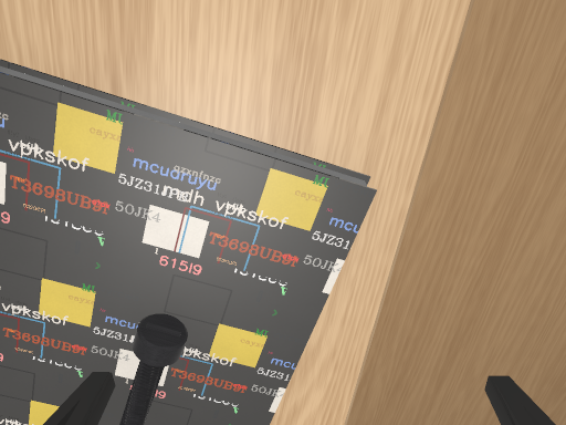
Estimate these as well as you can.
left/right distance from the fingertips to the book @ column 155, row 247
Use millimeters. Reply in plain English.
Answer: 52 mm left to line up with the book @ column 155, row 247.
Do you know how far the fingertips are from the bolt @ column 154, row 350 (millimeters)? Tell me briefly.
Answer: 73 mm, roughly.
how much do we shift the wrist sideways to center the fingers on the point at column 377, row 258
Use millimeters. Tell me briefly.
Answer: Estimate: 33 mm right.
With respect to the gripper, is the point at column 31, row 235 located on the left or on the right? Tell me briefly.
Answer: From what I can see, left.
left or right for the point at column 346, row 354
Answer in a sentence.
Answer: Pretty sure it's right.
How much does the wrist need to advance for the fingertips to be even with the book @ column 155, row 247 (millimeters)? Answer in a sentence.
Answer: I'd say 60 mm.
